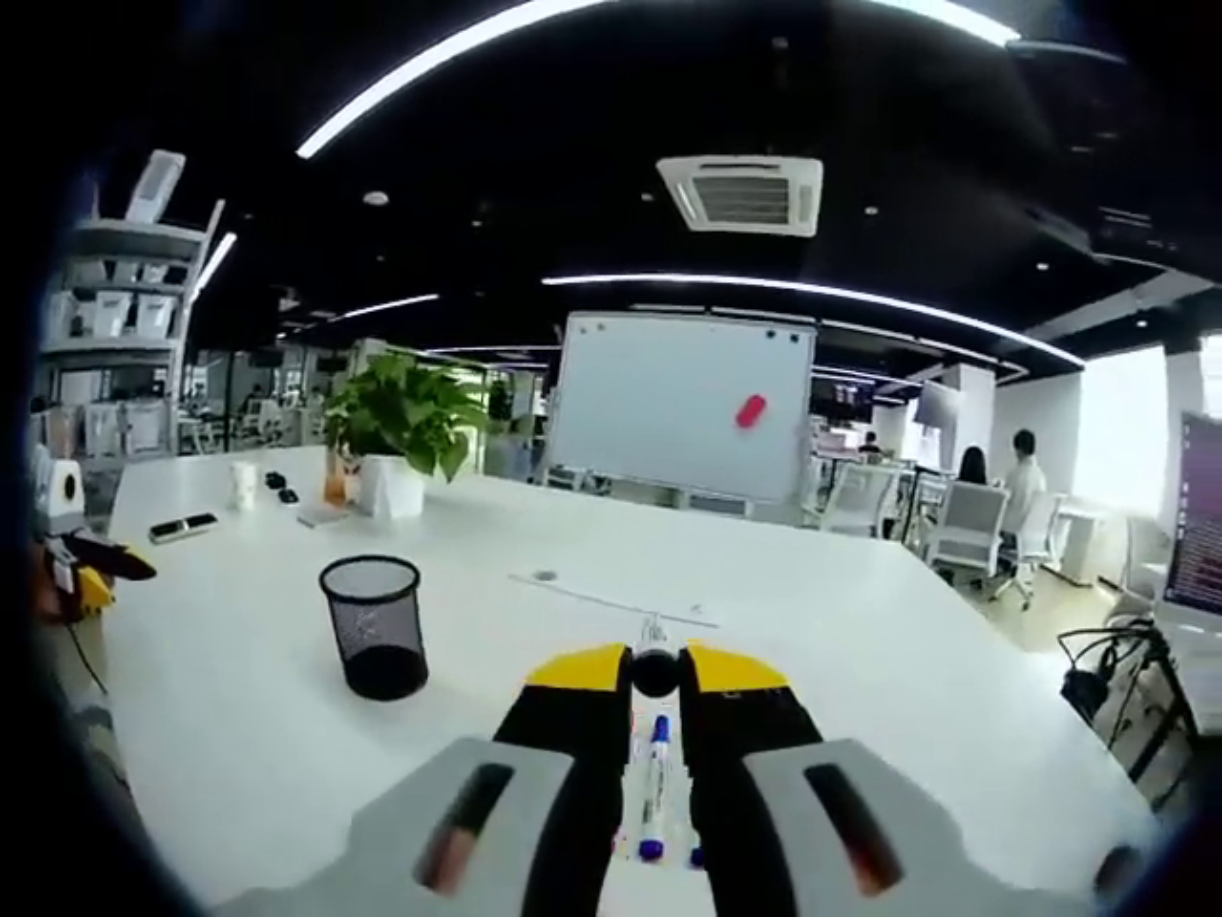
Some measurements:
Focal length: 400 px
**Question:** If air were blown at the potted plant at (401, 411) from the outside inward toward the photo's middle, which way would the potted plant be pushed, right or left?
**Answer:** right

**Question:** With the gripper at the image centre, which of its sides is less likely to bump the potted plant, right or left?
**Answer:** right

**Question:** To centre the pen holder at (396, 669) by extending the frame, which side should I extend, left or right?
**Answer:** left

